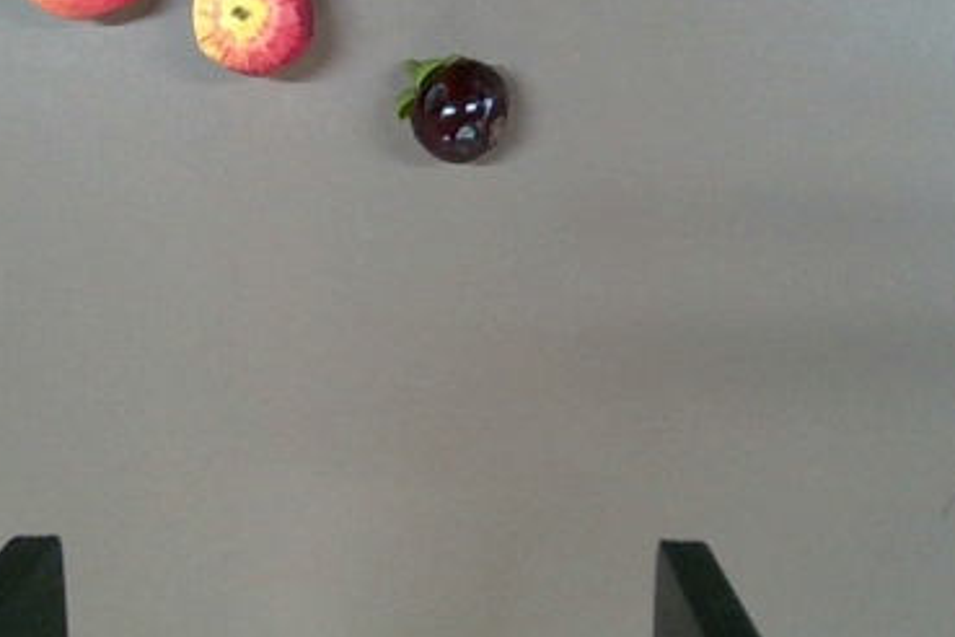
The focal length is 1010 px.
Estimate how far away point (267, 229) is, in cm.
64.3
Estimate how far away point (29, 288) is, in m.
0.658
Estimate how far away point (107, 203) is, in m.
0.647
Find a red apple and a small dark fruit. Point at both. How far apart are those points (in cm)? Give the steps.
Red apple: at (254, 19), depth ≈ 56.2 cm
Small dark fruit: at (456, 99), depth ≈ 57.3 cm
Gap across the image ≈ 12.1 cm
Depth gap = 57.3 - 56.2 = 1.1 cm
Straight-line distance = sqrt(gap across the image^2 + depth gap^2) = sqrt(12.1^2 + 1.1^2) = 12.1 cm
